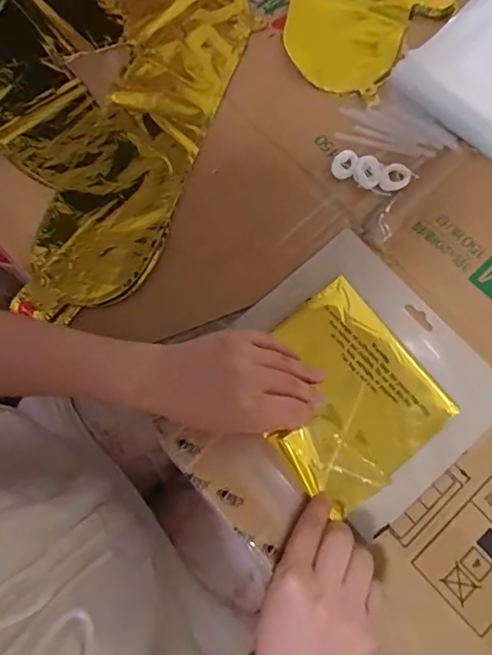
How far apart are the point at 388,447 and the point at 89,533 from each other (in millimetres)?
234

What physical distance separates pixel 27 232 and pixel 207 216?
166 mm

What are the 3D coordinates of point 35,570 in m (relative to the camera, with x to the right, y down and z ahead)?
(-0.123, 0.143, 0.313)

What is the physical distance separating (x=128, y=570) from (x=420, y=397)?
0.27 m

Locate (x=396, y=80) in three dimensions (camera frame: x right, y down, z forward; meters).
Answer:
(0.144, -0.237, 0.489)

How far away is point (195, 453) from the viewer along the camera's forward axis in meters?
0.42

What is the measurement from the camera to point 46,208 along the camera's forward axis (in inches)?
18.84

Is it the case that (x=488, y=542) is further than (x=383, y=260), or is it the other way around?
(x=383, y=260)

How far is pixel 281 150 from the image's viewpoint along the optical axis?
1.586ft

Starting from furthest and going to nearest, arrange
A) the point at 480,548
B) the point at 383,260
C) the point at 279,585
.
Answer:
the point at 383,260, the point at 480,548, the point at 279,585

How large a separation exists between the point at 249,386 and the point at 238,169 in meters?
0.22

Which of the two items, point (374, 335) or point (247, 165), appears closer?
point (374, 335)

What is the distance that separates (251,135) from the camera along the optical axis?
0.49 m

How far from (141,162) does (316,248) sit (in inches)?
7.24

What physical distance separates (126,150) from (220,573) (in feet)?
1.35

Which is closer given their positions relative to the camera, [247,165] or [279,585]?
[279,585]

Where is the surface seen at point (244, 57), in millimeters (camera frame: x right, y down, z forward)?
(-2, -273, 515)

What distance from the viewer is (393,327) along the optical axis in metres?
0.43

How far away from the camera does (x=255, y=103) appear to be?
49.7 cm

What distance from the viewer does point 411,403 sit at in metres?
0.41

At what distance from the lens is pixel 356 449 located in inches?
15.98

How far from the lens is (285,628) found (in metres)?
0.33

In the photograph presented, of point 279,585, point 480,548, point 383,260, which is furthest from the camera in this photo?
point 383,260
